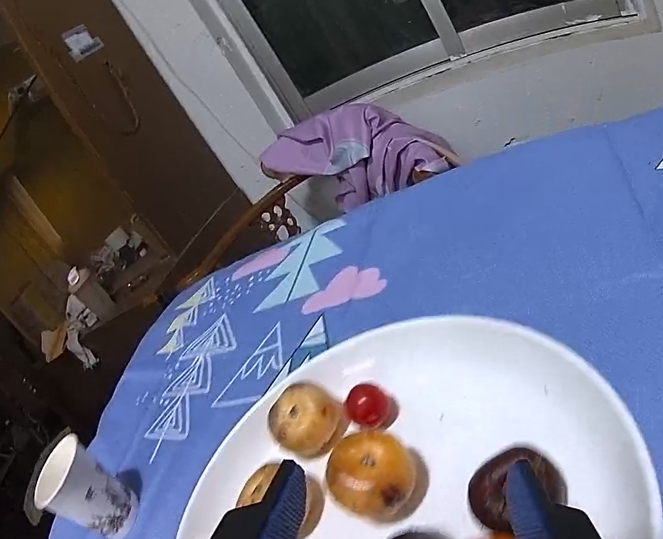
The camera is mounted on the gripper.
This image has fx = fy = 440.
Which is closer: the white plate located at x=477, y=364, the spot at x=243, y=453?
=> The white plate located at x=477, y=364.
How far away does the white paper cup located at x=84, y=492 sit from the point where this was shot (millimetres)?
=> 290 millimetres.
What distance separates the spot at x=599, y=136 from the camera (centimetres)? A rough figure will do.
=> 37 centimetres.
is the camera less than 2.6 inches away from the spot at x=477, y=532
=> No.
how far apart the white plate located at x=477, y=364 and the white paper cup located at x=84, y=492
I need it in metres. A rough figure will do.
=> 0.32 metres.
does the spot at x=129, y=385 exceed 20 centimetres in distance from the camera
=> Yes.
